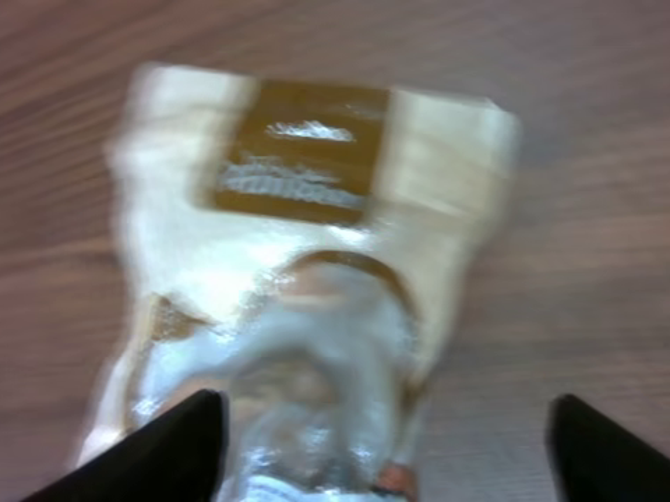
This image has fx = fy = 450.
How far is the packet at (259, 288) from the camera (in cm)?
20.0
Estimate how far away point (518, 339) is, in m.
0.188
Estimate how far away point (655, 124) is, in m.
0.178
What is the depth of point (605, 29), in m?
0.178
